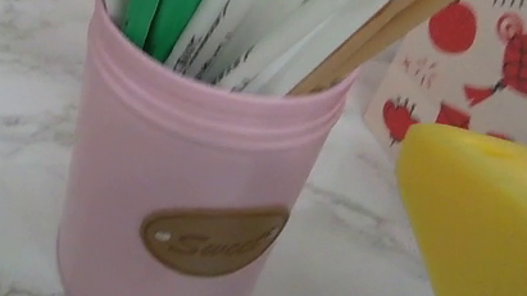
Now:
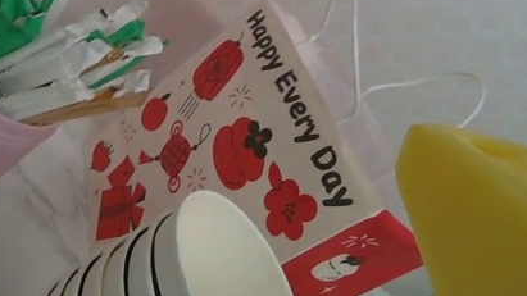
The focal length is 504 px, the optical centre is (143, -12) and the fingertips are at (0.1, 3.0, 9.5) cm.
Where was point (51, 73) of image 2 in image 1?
out of view
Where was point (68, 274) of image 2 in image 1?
out of view
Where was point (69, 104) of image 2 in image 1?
[374, 13]
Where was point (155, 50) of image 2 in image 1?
out of view
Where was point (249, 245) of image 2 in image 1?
out of view
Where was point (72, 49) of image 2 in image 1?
out of view
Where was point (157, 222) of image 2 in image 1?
out of view
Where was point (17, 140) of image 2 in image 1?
[296, 132]
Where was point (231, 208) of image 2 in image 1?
out of view
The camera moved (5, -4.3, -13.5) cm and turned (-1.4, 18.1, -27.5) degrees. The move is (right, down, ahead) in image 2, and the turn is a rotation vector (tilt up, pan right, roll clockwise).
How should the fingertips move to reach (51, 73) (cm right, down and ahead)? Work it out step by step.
Same point in image 1: out of view, so can't triangulate
Depth by eye ≈ 27.3 cm
Right of the camera = (x - centre x) × depth / focal length = (51 - 143) × 27.3 / 504 = -5.0 cm
Down from the camera = (y - centre y) × depth / focal length = (73 - (-12)) × 27.3 / 504 = 4.6 cm
From the fingertips = (right, down, depth) - fingertips = (-5.0, 4.6, 27.3) - (0.1, 3.0, 9.5) = (-5.1, 1.6, 17.8) cm
Is that point where the fingertips would close? no
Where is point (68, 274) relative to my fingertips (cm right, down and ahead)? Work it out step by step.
Same point in image 1: out of view, so can't triangulate
Depth by eye ≈ 27.8 cm
Right of the camera ≈ -4.2 cm
Down from the camera ≈ 16.0 cm
From the fingertips = (right, down, depth) - fingertips = (-4.2, 16.0, 27.8) - (0.1, 3.0, 9.5) = (-4.3, 13.0, 18.3) cm
Is that point where the fingertips would close? no
